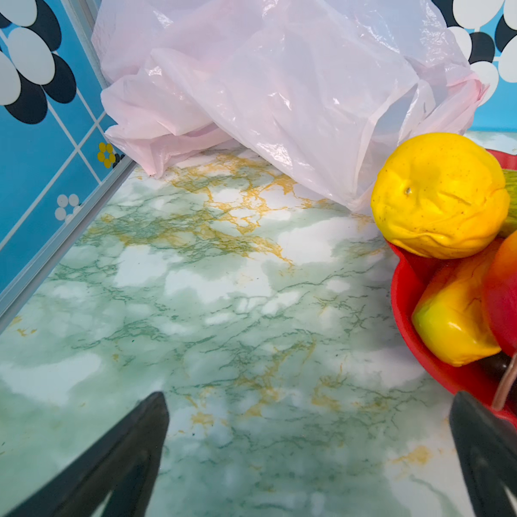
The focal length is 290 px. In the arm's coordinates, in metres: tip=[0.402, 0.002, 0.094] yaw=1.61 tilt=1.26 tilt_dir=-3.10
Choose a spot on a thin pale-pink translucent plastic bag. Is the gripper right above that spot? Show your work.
Thin pale-pink translucent plastic bag: pixel (390, 76)
Where the gripper would land: (303, 464)
Offset right in the image ~ 0.065 m
Offset up in the image ~ 0.199 m
Image right, in the arm's axes = (cos(yaw), sin(yaw)) = (cos(1.61), sin(1.61)) = (-0.039, 0.999)
Image up, in the arm's axes = (-sin(yaw), cos(yaw)) = (-0.999, -0.039)
Move = offset right * image right + offset up * image up = 0.065 * (-0.039, 0.999) + 0.199 * (-0.999, -0.039) = (-0.201, 0.057) m
Goal = tip + move = (0.402, 0.002) + (-0.201, 0.057) = (0.201, 0.059) m
Distance to move = sqrt((-0.201)**2 + 0.057**2) = 0.209 m
Lined up (within 0.02 m)? 0.209 >= 0.02, so no
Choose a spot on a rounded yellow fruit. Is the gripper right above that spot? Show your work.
Rounded yellow fruit: pixel (439, 194)
Where the gripper would land: (303, 464)
Offset right in the image ~ 0.073 m
Offset up in the image ~ 0.093 m
Image right, in the arm's axes = (cos(yaw), sin(yaw)) = (cos(1.61), sin(1.61)) = (-0.039, 0.999)
Image up, in the arm's axes = (-sin(yaw), cos(yaw)) = (-0.999, -0.039)
Move = offset right * image right + offset up * image up = 0.073 * (-0.039, 0.999) + 0.093 * (-0.999, -0.039) = (-0.096, 0.069) m
Goal = tip + move = (0.402, 0.002) + (-0.096, 0.069) = (0.306, 0.071) m
Distance to move = sqrt((-0.096)**2 + 0.069**2) = 0.118 m
Lined up (within 0.02 m)? 0.118 >= 0.02, so no
